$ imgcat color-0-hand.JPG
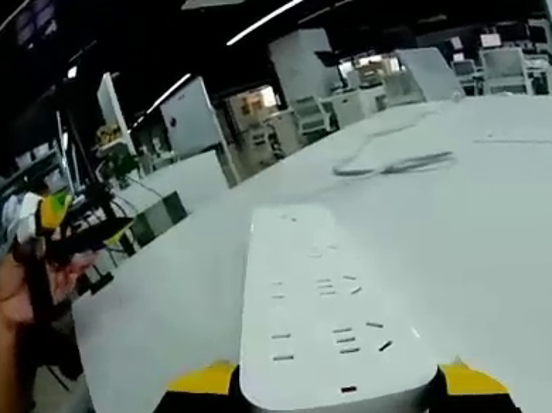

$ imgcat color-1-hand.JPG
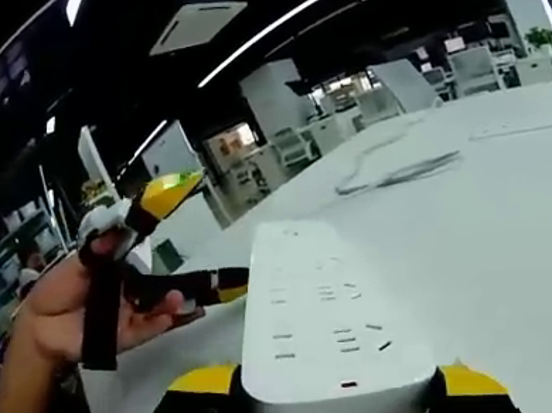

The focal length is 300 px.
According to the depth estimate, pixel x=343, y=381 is 8.0 centimetres from the camera.
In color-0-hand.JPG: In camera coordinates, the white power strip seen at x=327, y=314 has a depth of 11.5 centimetres.
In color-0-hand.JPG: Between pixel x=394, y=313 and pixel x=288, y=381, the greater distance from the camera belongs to pixel x=394, y=313.
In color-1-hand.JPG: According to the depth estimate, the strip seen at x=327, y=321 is 11.4 centimetres from the camera.
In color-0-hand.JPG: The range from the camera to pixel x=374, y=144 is 58.1 centimetres.
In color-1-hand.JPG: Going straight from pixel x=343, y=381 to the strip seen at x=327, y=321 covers 3.5 centimetres.
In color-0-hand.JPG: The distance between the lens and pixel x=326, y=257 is 16.8 centimetres.
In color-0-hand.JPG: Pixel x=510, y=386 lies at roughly 8.3 centimetres from the camera.
